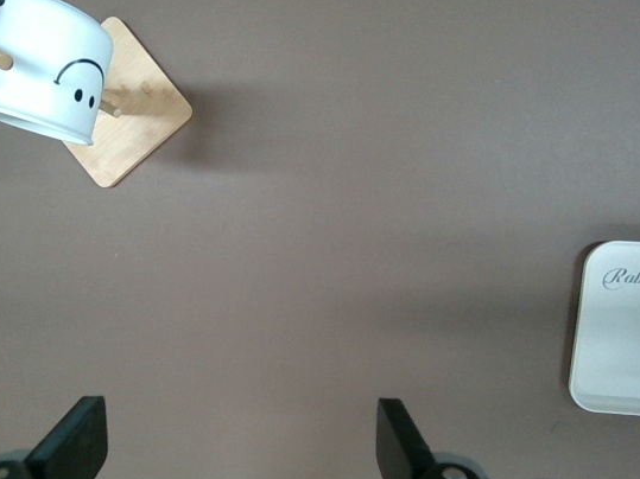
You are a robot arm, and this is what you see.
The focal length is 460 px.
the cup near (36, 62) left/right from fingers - 15.1 cm to the left
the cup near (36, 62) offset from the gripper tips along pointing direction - 16.5 cm
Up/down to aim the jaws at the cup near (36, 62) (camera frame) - Up
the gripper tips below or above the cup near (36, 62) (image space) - Below
